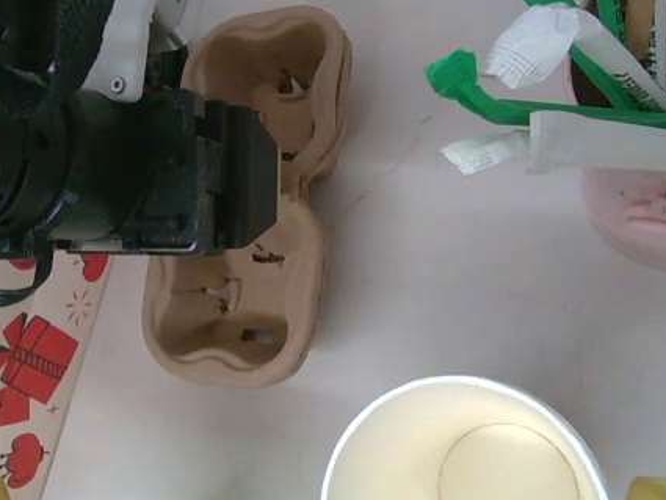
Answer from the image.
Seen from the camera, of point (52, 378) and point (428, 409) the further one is point (52, 378).
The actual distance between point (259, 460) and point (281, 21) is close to 251 mm.
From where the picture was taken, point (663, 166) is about 178 mm away.
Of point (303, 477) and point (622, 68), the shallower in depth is point (622, 68).
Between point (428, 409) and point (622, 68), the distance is 129 mm.
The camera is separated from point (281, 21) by 355 mm.
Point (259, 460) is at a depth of 348 mm.
